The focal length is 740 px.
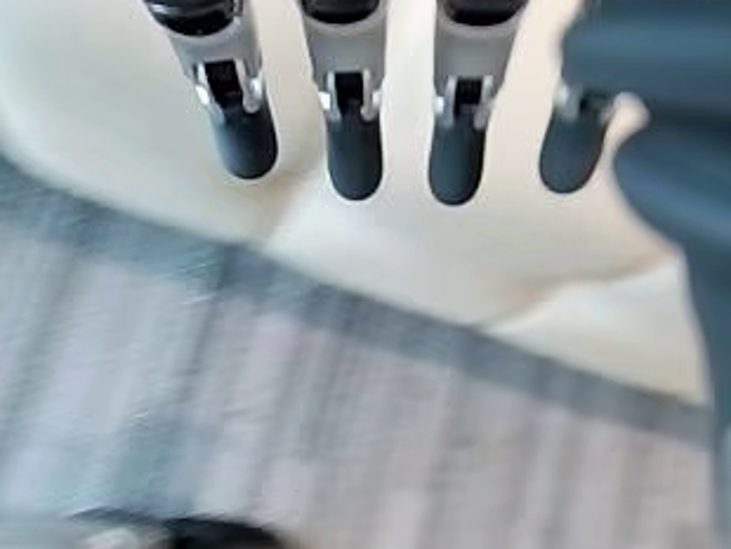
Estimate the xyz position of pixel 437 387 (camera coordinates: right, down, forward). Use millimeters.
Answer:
(65, 103, 658)

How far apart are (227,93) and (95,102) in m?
0.31

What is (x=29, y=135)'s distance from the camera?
55.3 cm

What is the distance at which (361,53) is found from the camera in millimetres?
160

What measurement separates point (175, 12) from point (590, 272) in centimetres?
40.3

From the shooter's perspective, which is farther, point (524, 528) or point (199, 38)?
point (524, 528)

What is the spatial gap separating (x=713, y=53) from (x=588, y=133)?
0.12m

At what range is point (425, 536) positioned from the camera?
62.9cm

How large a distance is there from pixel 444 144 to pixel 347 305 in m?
0.47

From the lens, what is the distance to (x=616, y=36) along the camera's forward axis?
0.194 feet

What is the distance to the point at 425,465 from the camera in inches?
25.29

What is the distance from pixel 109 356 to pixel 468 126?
502mm

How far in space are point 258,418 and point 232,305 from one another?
0.319ft

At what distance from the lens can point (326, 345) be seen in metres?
0.65

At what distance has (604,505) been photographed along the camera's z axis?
66.3cm

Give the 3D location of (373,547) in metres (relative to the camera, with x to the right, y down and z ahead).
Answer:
(0.008, 0.232, 0.620)

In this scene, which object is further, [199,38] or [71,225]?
[71,225]

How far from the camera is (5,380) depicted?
0.60 metres

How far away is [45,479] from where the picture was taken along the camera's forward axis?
23.30 inches

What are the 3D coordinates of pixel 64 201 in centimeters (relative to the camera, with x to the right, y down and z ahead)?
(-23.7, -5.7, 63.8)
